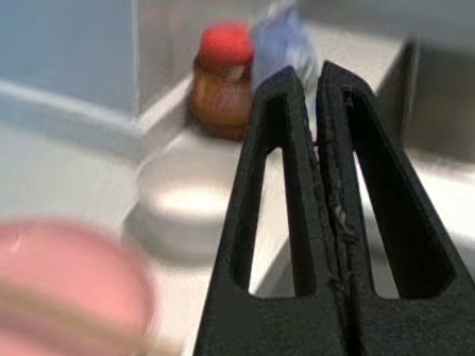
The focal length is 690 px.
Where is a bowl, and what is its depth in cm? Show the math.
Position in the image: (187, 175)
Endpoints: (168, 256), (193, 144)
Size in pixels = √((193 − 168)² + (256 − 144)²) = 115 px
Physical size ≈ 10.4 cm
Depth = focal length × physical size / size in pixels = 690 × 10.4 / 115 = 62.4 cm
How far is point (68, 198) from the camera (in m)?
0.659
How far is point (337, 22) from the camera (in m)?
1.100
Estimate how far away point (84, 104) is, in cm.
73.7
